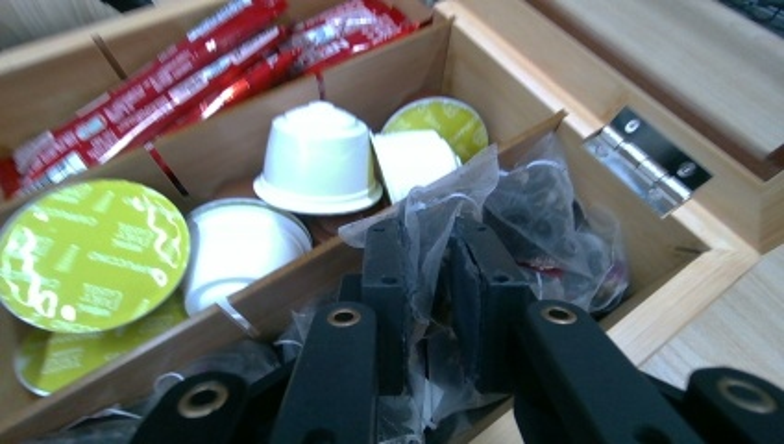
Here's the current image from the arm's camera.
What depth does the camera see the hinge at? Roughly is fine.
Looks like 14 cm.

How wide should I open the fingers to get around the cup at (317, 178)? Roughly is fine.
Approximately 4 cm.

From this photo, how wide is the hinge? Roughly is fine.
Roughly 2 cm.

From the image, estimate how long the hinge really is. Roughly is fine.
It comes to about 4 cm.

